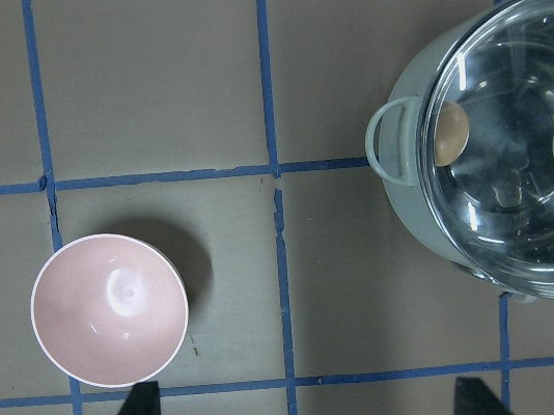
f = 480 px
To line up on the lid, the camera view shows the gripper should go up.
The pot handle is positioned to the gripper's right.
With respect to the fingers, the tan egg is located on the right.
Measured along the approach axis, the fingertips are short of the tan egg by 28.9cm.
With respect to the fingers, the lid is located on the right.
